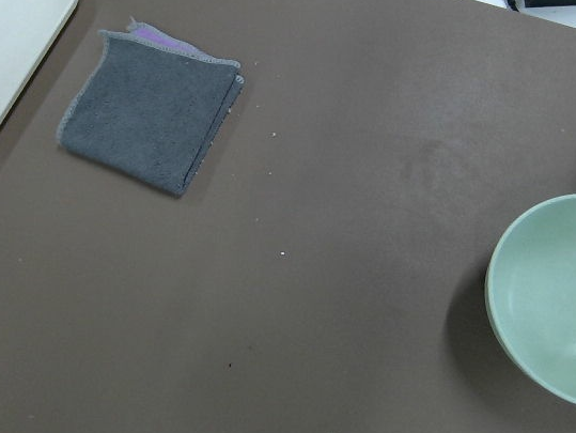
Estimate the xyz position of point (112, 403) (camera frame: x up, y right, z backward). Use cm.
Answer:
(-14.0, -13.1, -36.6)

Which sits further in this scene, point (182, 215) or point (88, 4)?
point (88, 4)

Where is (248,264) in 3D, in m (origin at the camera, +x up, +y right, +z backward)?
(-0.038, -0.031, -0.388)

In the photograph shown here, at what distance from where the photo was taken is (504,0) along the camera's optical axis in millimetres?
553

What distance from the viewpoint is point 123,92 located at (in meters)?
0.428

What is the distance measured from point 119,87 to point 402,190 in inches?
10.12

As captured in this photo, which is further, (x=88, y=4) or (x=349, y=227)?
(x=88, y=4)

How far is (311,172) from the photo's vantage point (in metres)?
0.406

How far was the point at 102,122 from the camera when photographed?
16.53 inches

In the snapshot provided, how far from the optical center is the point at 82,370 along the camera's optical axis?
375 mm

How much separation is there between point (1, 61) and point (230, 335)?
1.090 feet

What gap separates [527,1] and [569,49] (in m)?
0.156

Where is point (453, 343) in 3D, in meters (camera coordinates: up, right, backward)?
(-0.093, 0.121, -0.361)

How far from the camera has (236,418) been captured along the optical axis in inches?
14.06

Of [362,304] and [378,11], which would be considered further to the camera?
[378,11]

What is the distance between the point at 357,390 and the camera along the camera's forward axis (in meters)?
0.357

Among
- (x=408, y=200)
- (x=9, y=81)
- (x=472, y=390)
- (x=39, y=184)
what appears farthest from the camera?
(x=9, y=81)

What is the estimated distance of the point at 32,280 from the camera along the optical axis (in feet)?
1.304

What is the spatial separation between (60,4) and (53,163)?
0.160 m

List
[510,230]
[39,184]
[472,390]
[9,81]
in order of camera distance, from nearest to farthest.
1. [510,230]
2. [472,390]
3. [39,184]
4. [9,81]

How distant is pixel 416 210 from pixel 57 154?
30.7 centimetres

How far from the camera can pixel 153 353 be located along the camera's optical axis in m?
0.374

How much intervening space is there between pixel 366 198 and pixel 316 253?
60 mm
